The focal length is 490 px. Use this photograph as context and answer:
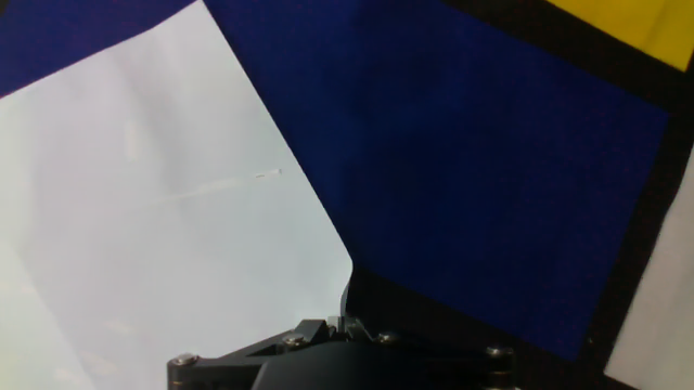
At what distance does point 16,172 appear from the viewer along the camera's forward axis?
0.284m

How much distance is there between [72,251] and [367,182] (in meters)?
0.178

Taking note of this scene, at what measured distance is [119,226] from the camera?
28.9 cm

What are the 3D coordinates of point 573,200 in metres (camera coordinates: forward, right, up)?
(0.312, 0.141, -0.007)

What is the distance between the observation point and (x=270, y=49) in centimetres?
29.4

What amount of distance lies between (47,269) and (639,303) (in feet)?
1.199

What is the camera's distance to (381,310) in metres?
0.303

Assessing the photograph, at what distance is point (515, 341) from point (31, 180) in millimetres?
307

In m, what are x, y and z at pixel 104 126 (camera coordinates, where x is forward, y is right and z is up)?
(0.287, -0.143, 0.038)

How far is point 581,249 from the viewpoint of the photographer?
0.313m

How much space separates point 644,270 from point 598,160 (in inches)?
3.05

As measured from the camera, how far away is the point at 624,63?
1.026 ft

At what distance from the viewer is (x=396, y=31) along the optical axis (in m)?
0.300

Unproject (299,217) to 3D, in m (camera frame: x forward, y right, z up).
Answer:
(0.297, -0.031, -0.016)

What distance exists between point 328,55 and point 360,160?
0.067 meters

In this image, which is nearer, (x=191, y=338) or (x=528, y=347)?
(x=191, y=338)

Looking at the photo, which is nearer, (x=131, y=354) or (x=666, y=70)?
(x=131, y=354)

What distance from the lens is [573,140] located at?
0.311m

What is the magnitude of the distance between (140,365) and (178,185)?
108mm

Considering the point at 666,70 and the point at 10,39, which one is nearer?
the point at 10,39

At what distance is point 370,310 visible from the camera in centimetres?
30.1
